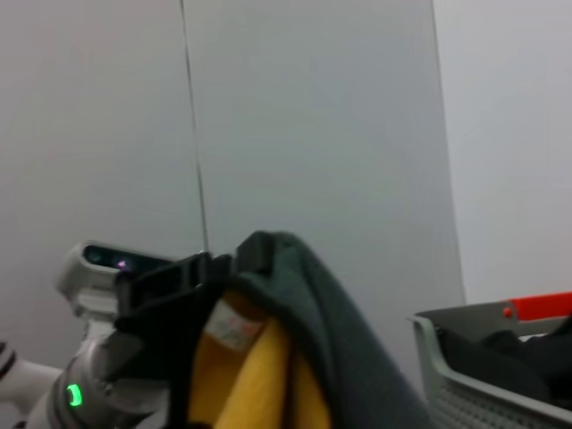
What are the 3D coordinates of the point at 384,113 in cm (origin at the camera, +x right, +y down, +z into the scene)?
(14.1, -15.5, 82.2)

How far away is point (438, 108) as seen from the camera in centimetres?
84.9

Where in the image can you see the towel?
(312, 305)

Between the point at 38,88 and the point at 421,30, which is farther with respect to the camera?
the point at 421,30

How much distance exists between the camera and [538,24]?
0.681 meters

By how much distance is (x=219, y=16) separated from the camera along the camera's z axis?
758mm

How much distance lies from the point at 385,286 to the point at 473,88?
1.031 ft

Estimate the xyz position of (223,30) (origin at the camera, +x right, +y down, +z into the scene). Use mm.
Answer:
(-95, -258, 758)

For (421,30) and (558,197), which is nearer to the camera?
(558,197)

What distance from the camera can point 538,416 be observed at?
1.016 ft

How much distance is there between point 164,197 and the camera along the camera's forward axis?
716 mm

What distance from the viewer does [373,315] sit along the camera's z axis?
787 millimetres

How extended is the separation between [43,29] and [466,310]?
1.989ft

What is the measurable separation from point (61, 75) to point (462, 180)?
579 mm

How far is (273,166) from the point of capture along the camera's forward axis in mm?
764

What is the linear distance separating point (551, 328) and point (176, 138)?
50.1 centimetres

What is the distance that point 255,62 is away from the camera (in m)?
0.768
